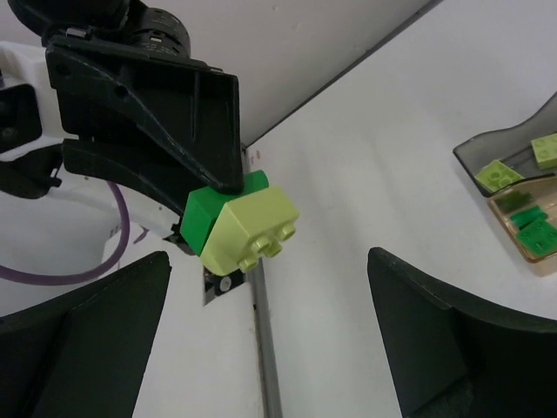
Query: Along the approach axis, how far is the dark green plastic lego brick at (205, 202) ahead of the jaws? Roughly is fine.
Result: 3 cm
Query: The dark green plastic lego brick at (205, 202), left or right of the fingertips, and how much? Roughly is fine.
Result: Left 3 cm
